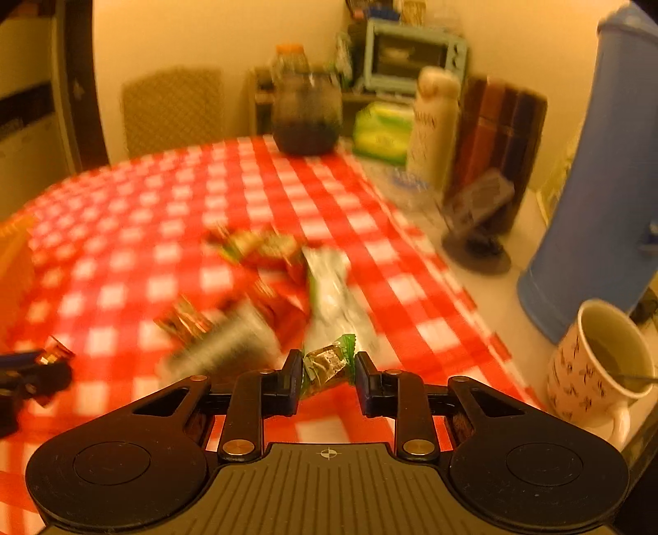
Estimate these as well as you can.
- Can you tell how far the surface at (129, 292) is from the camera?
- Roughly 10.1 in.
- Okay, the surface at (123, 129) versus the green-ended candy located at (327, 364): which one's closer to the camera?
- The green-ended candy located at (327, 364) is nearer.
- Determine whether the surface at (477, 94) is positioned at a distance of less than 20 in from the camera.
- Yes.
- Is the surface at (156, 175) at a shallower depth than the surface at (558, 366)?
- No.
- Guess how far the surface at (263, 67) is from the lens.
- Estimated at 41.8 in.
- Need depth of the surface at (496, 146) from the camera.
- 12.0 in from the camera.
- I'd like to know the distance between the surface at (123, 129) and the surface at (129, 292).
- Around 42.9 in.
